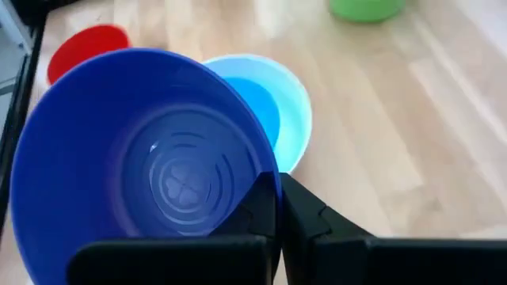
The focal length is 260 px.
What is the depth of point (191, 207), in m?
0.135
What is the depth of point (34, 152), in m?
0.112
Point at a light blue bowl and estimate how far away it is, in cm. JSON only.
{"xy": [264, 82], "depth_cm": 27.1}
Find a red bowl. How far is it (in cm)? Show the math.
Position in the image: (101, 39)
Opposite edges: (48, 66), (123, 30)
Span in pixels = √((123 − 48)² + (66 − 30)²) = 83 px
Real span ≈ 10.9 cm
Depth = focal length × real span / span in pixels = 260 × 10.9 / 83 = 34.1 cm
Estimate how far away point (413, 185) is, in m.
0.244
